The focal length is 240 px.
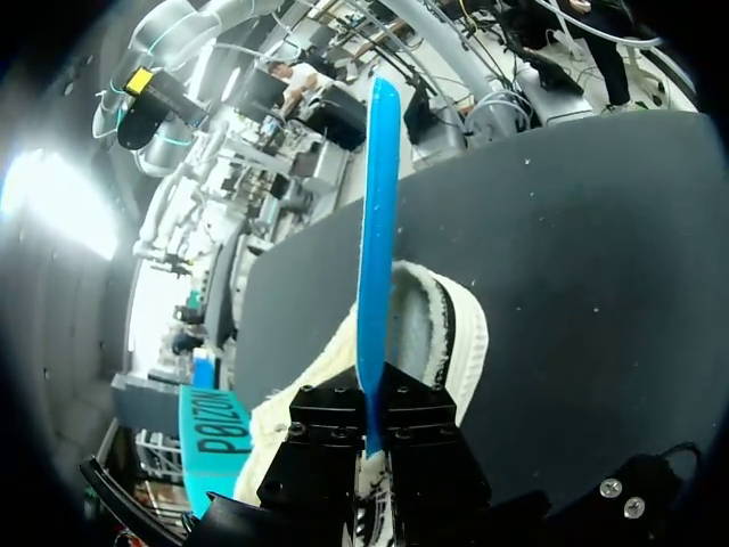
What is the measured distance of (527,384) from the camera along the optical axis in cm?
10.5

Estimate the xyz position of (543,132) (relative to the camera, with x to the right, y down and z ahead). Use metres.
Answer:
(0.134, -0.113, 0.123)

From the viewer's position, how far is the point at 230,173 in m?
2.840

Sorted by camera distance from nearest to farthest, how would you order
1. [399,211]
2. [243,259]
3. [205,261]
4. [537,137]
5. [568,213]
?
1. [568,213]
2. [537,137]
3. [399,211]
4. [243,259]
5. [205,261]

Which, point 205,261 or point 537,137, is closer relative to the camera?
point 537,137

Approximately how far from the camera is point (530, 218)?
0.127 meters

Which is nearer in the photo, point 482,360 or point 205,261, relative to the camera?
point 482,360

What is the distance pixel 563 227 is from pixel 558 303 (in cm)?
4.7

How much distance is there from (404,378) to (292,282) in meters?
0.312

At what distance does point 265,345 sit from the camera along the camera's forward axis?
39.7 centimetres

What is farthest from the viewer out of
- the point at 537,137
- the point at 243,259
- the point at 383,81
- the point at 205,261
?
the point at 205,261

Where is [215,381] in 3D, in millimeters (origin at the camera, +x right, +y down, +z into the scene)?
(-876, 573, 1070)

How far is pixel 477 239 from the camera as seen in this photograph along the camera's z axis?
0.505 ft

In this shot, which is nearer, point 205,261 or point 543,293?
point 543,293

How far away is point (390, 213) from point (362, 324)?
0.123 feet

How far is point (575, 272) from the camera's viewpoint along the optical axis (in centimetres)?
9.9

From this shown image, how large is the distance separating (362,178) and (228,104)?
197.38 inches

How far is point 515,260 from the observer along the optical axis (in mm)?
130

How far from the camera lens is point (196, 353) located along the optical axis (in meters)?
1.280

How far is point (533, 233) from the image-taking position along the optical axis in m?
0.124

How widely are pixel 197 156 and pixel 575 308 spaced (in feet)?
6.399

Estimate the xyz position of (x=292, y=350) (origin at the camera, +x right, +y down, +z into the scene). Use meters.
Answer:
(-0.109, 0.098, 0.312)

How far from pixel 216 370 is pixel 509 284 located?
4.613 ft
